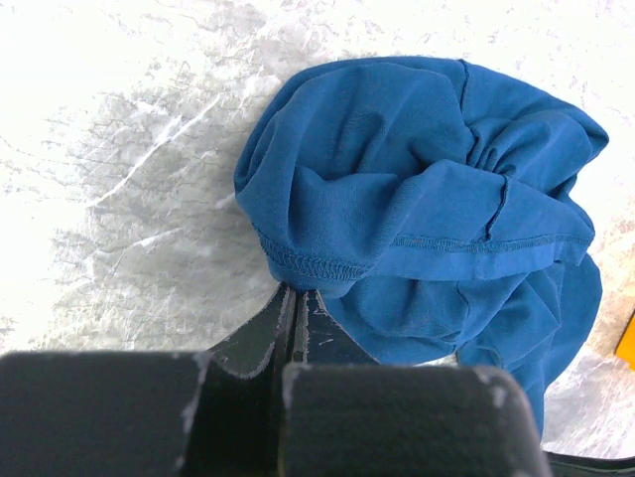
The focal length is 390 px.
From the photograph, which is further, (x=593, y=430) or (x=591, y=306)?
(x=593, y=430)

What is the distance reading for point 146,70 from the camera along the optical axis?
0.593ft

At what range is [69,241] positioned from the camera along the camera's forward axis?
186mm

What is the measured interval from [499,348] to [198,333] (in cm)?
24.8

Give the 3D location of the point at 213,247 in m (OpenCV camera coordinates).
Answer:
(-0.058, 0.004, 0.221)

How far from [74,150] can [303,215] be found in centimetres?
10.9

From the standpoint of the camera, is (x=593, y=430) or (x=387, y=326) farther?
(x=593, y=430)

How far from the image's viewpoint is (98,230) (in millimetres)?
190

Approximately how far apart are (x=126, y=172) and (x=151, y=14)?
7.3cm

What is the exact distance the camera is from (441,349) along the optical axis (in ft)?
0.966

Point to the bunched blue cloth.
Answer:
[417,169]

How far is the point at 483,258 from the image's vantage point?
266 mm

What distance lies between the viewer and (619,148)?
1.277 feet

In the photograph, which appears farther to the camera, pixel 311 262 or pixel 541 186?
pixel 541 186

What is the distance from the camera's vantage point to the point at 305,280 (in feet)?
0.489

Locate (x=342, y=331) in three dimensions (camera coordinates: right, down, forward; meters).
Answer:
(0.006, 0.022, 0.093)

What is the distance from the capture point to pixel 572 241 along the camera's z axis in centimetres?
30.9

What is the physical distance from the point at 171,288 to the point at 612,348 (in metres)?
0.586
